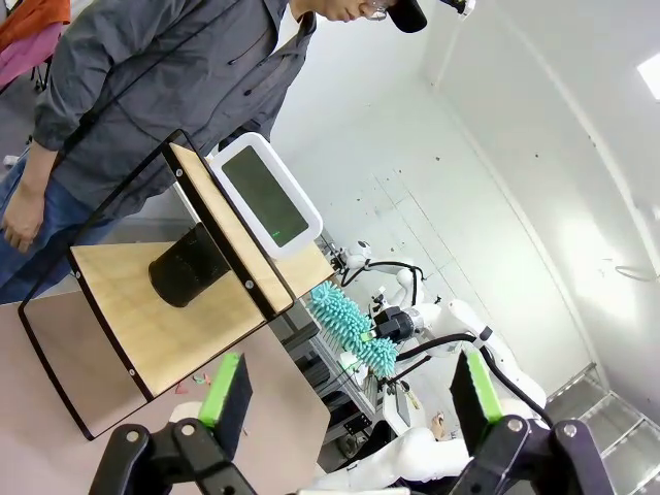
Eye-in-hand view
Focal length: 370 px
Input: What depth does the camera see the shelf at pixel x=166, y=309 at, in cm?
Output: 47.5 centimetres.
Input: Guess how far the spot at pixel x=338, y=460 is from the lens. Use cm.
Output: 279.7 centimetres.
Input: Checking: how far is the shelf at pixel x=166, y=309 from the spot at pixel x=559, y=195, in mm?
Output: 2920 millimetres.
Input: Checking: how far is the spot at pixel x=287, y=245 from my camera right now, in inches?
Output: 15.8 inches.
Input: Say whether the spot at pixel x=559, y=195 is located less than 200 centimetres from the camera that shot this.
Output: Nope.
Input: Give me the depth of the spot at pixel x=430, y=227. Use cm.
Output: 345.4 centimetres.
